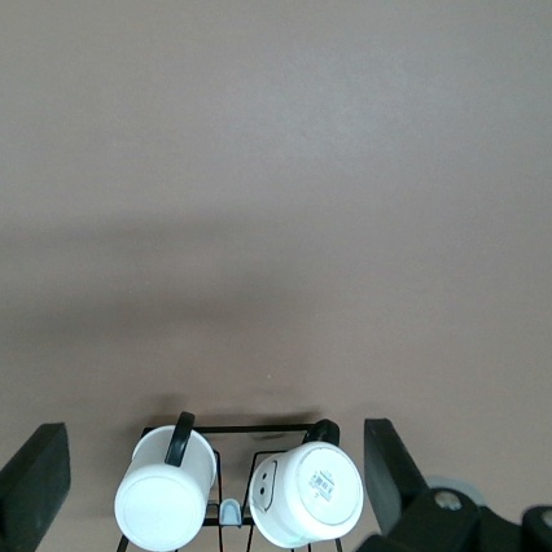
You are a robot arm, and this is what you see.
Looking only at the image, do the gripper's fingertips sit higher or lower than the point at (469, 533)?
higher

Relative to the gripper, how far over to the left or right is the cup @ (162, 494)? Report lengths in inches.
left: 2.8

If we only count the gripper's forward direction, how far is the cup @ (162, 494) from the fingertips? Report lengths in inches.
11.7

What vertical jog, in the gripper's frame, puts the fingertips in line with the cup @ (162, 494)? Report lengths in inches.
down: 8.5

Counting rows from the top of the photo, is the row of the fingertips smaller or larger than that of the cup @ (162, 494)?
smaller

